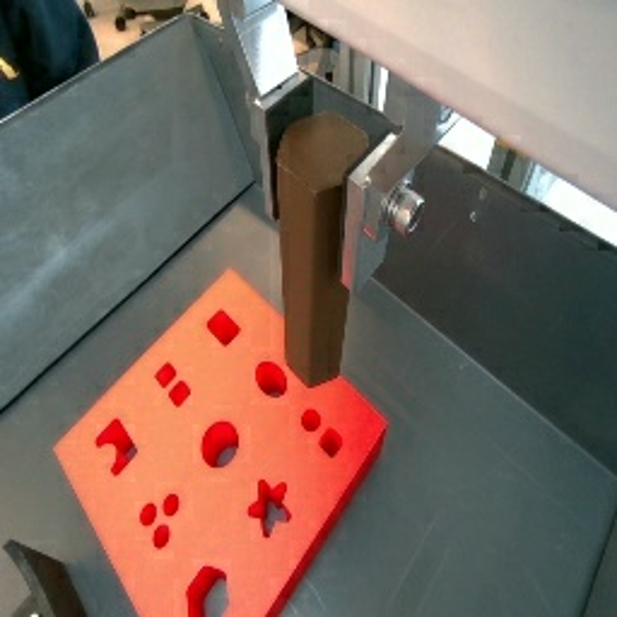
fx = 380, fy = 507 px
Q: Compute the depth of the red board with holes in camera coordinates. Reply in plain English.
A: About 35.9 cm.
